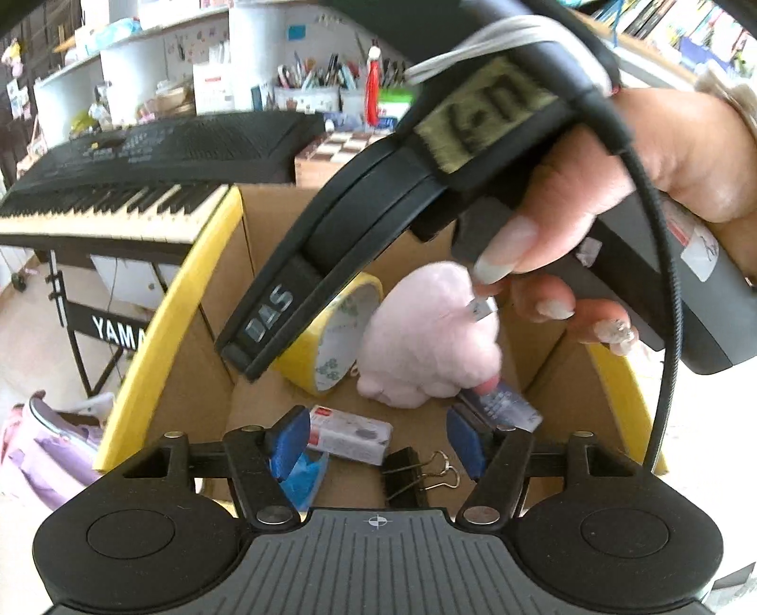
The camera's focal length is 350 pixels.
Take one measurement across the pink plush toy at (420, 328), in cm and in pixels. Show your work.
Real size ≈ 8.0 cm
Edges: (405, 277), (441, 397)
Apparent size = √((441 - 405)² + (397 - 277)²) = 125 px
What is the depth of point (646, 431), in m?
0.12
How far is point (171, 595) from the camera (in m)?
0.03
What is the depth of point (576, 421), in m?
0.18
